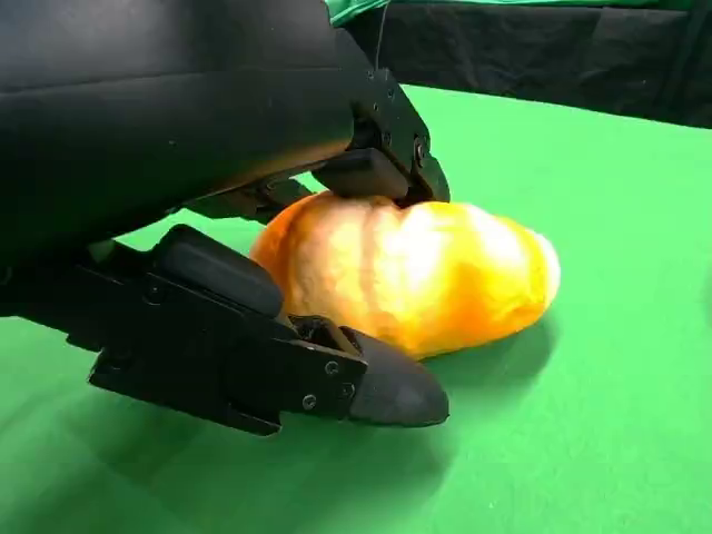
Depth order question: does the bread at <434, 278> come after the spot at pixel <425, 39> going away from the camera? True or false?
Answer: false
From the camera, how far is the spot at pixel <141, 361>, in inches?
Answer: It's about 3.1 inches away.
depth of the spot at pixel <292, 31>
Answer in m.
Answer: Approximately 0.080 metres.
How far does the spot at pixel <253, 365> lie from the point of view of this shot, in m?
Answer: Estimated at 0.088 metres.
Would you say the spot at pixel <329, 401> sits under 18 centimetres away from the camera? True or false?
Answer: true
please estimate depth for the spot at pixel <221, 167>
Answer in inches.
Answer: About 2.8 inches from the camera.
